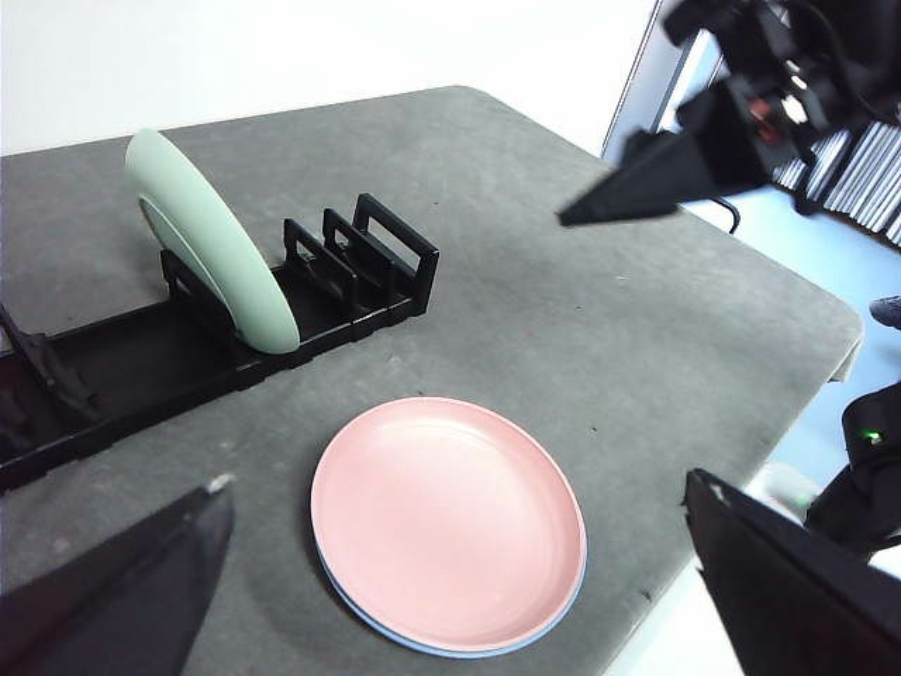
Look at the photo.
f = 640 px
In the wrist camera view, aligning the jaws with the pink plate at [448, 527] takes a move of 0.4 inches to the left and 9.0 inches down.
Measured along the approach axis, the fingertips are short of the pink plate by 11.6 inches.
